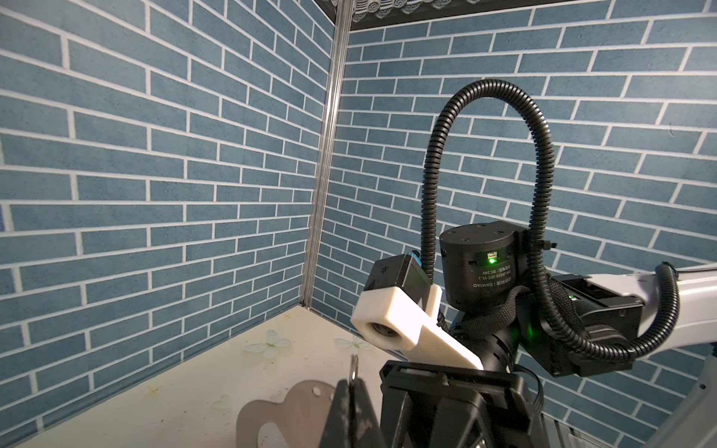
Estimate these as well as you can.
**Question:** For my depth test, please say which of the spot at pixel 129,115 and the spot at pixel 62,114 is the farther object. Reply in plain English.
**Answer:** The spot at pixel 129,115 is the farther one.

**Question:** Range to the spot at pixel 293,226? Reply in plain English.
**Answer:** I'd say 81.3 cm.

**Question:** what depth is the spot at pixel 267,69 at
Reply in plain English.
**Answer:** It's roughly 58.4 cm from the lens.

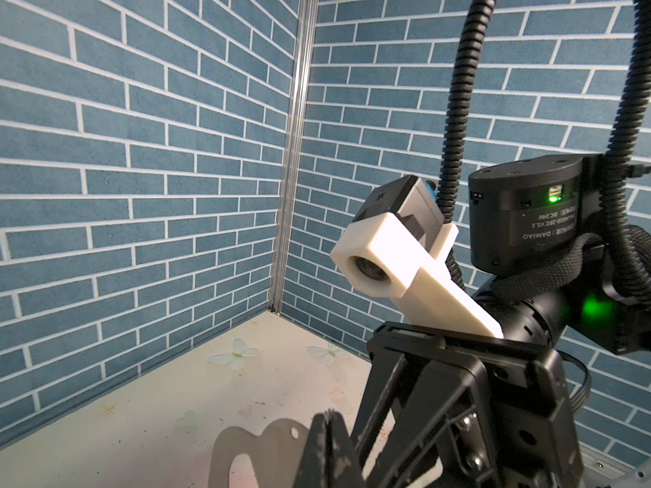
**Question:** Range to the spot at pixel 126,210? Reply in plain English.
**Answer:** I'd say 47.8 cm.

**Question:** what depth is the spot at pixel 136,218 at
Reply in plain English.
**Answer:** It's roughly 49.5 cm from the lens.

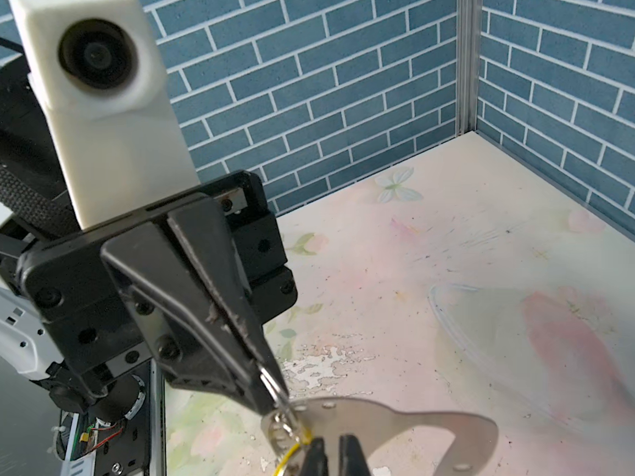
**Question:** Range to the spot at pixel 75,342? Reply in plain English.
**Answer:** I'd say 13.7 cm.

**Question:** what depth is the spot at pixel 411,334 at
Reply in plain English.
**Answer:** It's roughly 51.2 cm from the lens.

